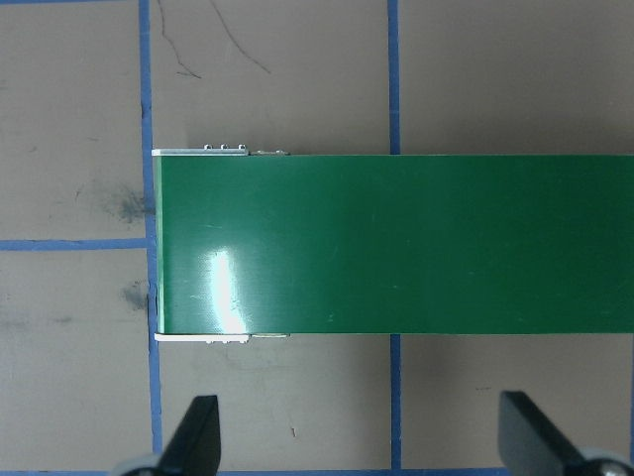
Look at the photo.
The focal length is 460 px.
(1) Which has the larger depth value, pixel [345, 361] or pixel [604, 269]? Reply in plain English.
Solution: In terms of distance to the camera, between pixel [345, 361] and pixel [604, 269] the larger belongs to pixel [345, 361].
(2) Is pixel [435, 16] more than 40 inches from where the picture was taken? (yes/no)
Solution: No
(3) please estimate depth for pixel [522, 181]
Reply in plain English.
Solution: The camera is separated from pixel [522, 181] by 14.9 inches.
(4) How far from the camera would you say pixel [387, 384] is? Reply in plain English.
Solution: Looking through the camera, pixel [387, 384] is about 18.1 inches away.
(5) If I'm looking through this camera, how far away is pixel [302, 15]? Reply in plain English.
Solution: As far as I can tell, pixel [302, 15] is 17.5 inches from the camera.
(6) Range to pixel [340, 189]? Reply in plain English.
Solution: From the viewpoint of this photo, pixel [340, 189] is 15.0 inches away.
